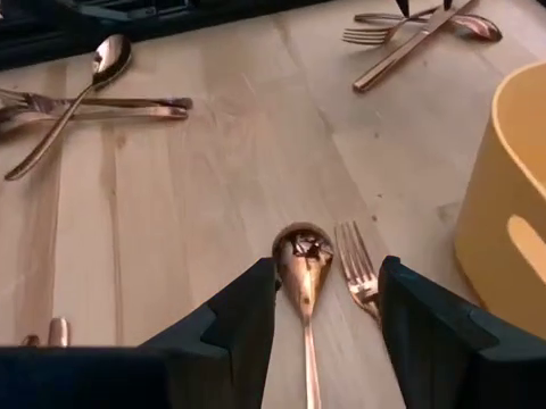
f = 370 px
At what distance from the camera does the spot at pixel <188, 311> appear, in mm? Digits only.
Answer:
247
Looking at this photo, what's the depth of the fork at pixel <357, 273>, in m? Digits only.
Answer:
0.250
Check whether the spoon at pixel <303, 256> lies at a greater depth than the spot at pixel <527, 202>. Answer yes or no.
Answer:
Yes.
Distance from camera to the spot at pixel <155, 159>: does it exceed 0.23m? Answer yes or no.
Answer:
Yes.
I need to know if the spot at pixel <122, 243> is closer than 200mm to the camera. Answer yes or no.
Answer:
No.
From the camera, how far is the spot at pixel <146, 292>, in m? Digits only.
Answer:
0.258
